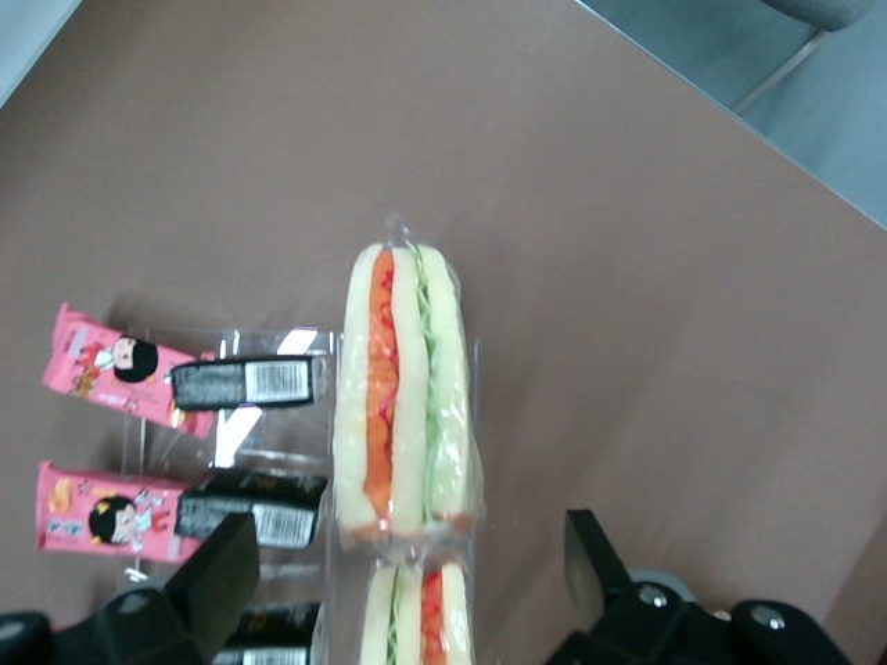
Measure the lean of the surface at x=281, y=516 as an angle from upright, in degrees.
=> About 83°
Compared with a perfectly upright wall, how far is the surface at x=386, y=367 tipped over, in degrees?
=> About 51°
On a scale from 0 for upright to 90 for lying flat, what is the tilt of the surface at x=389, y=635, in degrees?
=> About 41°
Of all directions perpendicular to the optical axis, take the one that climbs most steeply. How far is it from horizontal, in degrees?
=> About 5°
